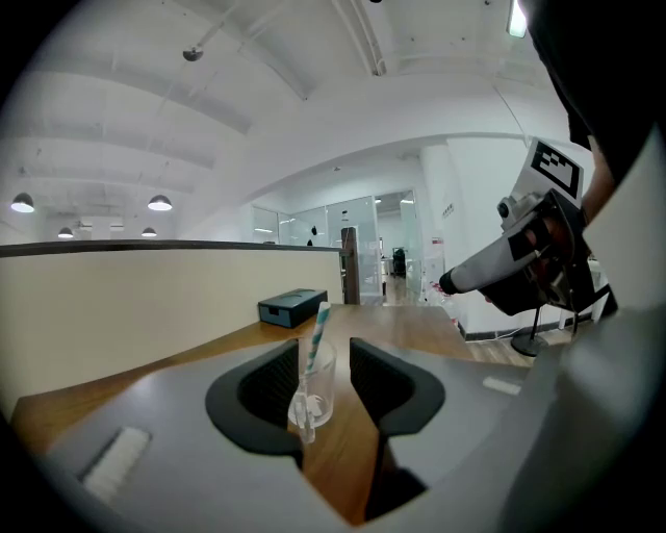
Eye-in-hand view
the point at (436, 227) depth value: 8.0 ft.
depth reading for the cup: 0.5 ft.
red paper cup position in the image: No red paper cup in this image.
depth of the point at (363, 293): 12.2 ft.
